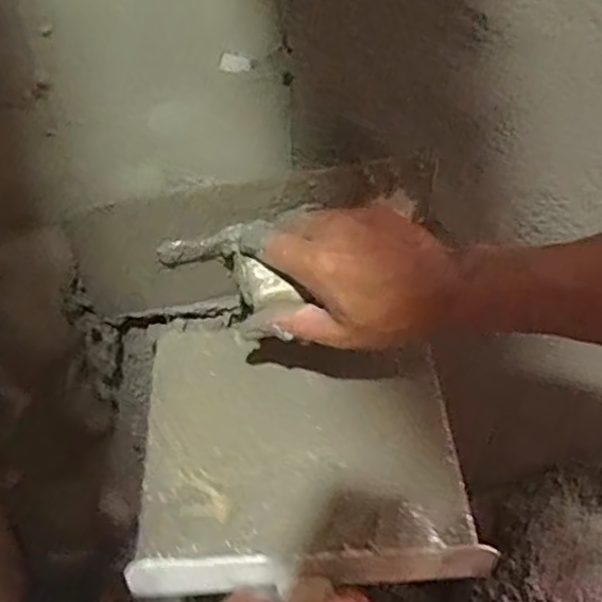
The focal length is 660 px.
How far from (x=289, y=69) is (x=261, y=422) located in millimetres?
250

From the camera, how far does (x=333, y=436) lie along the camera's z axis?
46.2 centimetres

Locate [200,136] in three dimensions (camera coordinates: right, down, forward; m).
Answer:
(-0.073, -0.119, 0.477)

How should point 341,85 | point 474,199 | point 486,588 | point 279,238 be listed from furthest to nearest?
point 486,588 → point 474,199 → point 341,85 → point 279,238

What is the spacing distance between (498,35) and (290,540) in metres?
0.382

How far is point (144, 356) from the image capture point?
22.02 inches

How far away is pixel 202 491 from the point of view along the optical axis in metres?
0.433

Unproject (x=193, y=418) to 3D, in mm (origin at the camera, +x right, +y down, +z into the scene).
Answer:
(-77, 85, 472)

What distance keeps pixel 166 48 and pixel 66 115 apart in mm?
81

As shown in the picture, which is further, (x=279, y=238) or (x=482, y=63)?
(x=482, y=63)

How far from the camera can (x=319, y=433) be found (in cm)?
46.3

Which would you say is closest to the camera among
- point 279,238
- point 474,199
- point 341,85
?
point 279,238

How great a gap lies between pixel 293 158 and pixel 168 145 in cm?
9.2

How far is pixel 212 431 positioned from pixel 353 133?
9.53 inches

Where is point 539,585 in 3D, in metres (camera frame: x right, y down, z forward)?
(0.240, 0.286, 0.660)

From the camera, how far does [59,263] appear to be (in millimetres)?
494

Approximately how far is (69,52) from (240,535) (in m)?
0.332

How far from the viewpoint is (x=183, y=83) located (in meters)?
0.461

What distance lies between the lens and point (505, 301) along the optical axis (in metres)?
0.385

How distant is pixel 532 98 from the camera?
51.4cm

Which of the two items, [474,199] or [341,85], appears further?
[474,199]

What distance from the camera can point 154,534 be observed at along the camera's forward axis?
40.6 centimetres

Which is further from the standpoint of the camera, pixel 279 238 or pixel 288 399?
pixel 288 399
